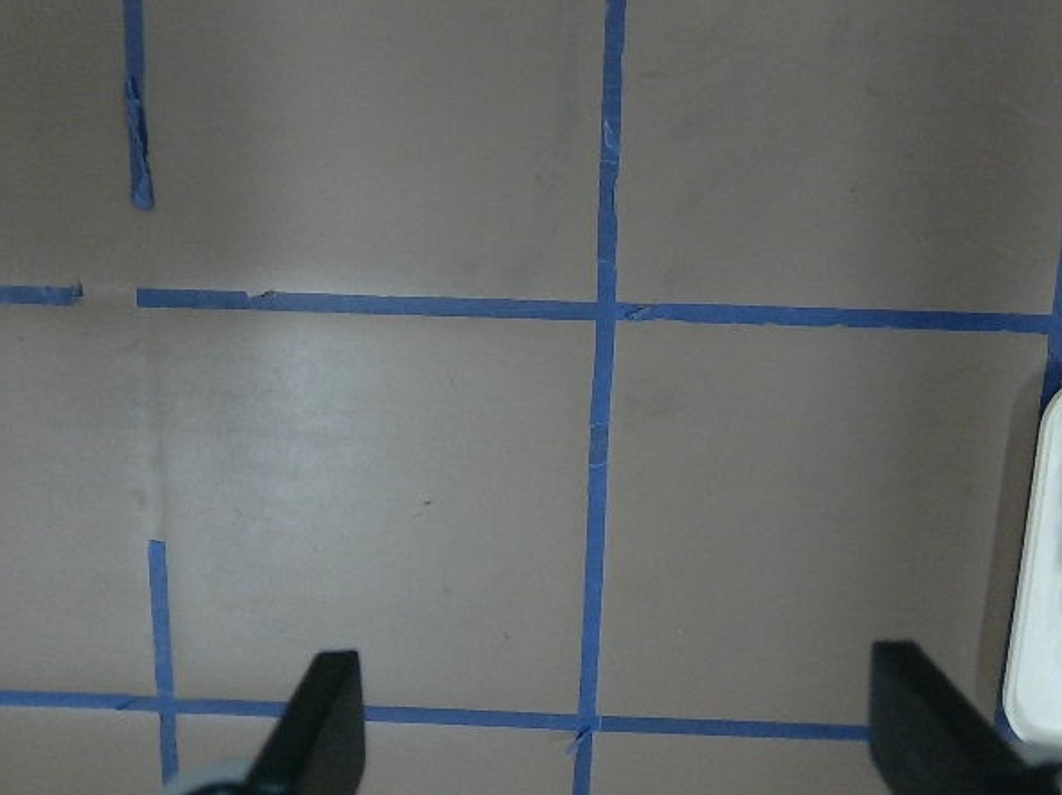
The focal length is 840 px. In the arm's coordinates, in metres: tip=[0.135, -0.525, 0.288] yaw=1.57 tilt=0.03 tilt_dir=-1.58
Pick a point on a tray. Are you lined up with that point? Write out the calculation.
Tray: pixel (1059, 616)
Spot straight below the gripper: (587, 410)
Gap right in the image ≈ 0.260 m
Gap up in the image ≈ -0.121 m
Image right, in the arm's axes = (cos(yaw), sin(yaw)) = (cos(1.57), sin(1.57)) = (0.001, 1.000)
Image up, in the arm's axes = (-sin(yaw), cos(yaw)) = (-1.000, 0.001)
Move = gap right * image right + gap up * image up = 0.260 * (0.001, 1.000) + (-0.121) * (-1.000, 0.001) = (0.121, 0.260) m
New position = tip + move = (0.135, -0.525) + (0.121, 0.260) = (0.256, -0.265) m
Length of the move = sqrt(0.121^2 + 0.260^2) = 0.287 m
Lined up (within 0.02 m)? 0.287 >= 0.02, so no
